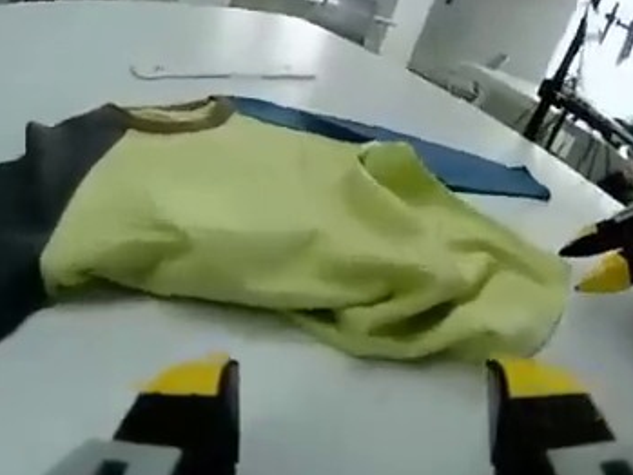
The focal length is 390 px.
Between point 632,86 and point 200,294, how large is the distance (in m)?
4.813

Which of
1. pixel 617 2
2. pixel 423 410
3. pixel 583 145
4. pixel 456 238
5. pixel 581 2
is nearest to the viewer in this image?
pixel 423 410

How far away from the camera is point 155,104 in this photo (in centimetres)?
34.4

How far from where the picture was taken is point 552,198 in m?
0.479

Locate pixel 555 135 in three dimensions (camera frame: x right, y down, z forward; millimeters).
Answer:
(1288, -538, 1719)

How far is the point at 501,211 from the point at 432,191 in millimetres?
111

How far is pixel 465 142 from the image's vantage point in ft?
1.789

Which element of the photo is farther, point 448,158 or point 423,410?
point 448,158

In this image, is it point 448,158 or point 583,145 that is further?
point 583,145

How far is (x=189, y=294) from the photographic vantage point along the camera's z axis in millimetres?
182

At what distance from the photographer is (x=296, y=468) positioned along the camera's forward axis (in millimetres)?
135

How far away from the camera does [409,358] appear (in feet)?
0.622

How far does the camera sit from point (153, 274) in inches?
6.95

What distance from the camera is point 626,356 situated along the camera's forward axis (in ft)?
0.776

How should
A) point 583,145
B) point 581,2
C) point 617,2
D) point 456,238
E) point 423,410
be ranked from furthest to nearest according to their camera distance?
1. point 581,2
2. point 583,145
3. point 617,2
4. point 456,238
5. point 423,410

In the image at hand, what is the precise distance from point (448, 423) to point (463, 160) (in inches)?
14.95

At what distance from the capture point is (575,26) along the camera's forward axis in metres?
3.394

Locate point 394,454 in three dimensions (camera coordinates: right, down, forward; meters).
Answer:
(0.032, 0.098, 0.149)

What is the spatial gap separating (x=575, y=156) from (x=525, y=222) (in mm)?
1972

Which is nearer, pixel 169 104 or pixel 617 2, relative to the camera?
pixel 169 104

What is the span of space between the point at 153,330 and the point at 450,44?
547.7 centimetres

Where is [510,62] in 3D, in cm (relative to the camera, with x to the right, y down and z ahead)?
(249.8, -226.0, 412.8)
